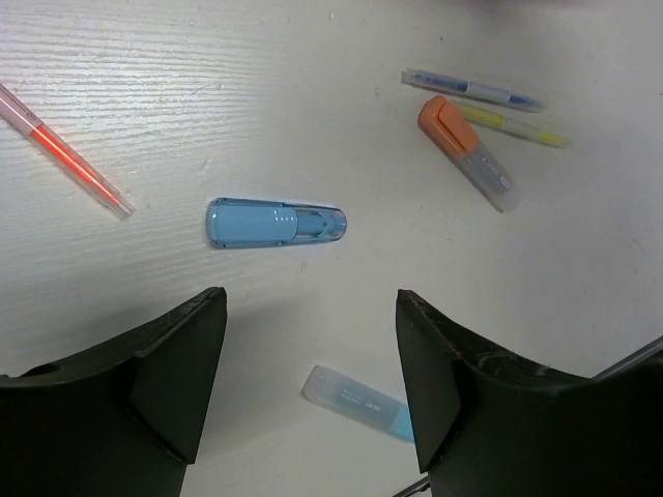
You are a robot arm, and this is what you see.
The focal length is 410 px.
**Is 10cm more than the distance from the fingertips to the orange marker located at (442, 121)? Write 1 for yes and 0 for no.**
0

**Relative distance to fingertips: is the yellow pen or the stubby blue marker located at (240, 223) closer?**
the stubby blue marker

